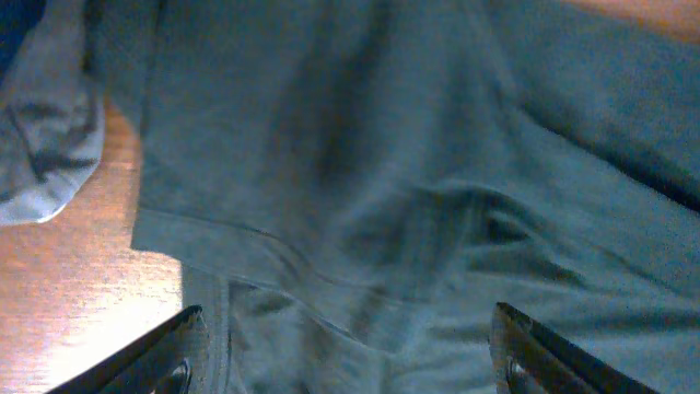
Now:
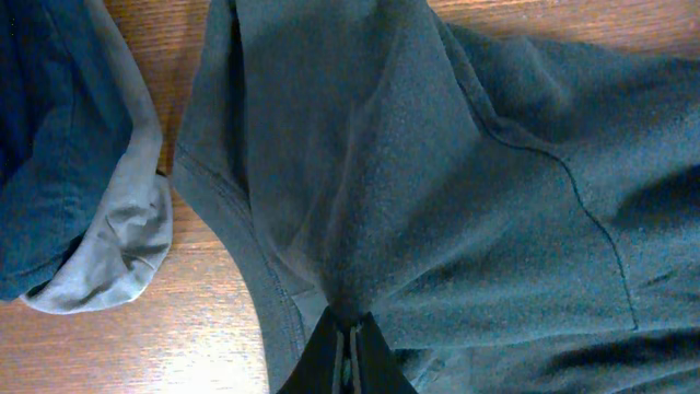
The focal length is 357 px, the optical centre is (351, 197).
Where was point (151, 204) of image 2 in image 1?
[76, 107]
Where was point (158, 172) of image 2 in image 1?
[86, 69]
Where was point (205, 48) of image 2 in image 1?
out of view
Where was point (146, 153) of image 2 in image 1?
[70, 39]
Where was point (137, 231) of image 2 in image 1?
[54, 137]
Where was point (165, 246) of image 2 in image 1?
[92, 162]
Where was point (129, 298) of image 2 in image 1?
[40, 217]
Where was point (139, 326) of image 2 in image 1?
[54, 255]
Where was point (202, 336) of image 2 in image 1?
[133, 271]
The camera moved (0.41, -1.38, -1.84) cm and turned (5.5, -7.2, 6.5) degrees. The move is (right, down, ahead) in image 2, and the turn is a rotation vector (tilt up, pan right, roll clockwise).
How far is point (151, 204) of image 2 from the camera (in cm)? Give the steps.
In image 1: (76, 107)
Lens distortion: small
Corrected for the turn = (76, 107) rotated by (-5.5, 7.2, -6.5) degrees = (139, 175)
Shift in y = 175 - 204 = -29 px
Pixels from centre = 175 - 197 = -22 px
Depth = (focal length * move down - pixels from centre * move ahead) / shift = (357 * (-1.38) - (-22) * (-1.84)) / (-29) = (-492.66 - 40.48) / (-29) = -533.14 / (-29) = 18.4 cm
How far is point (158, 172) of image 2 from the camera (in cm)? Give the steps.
In image 1: (86, 69)
Lens distortion: small
Corrected for the turn = (86, 69) rotated by (-5.5, 7.2, -6.5) degrees = (146, 140)
Shift in y = 140 - 172 = -32 px
Pixels from centre = 140 - 197 = -57 px
Depth = (focal length * move down - pixels from centre * move ahead) / shift = (357 * (-1.38) - (-57) * (-1.84)) / (-32) = (-492.66 - 104.88) / (-32) = -597.54 / (-32) = 18.7 cm
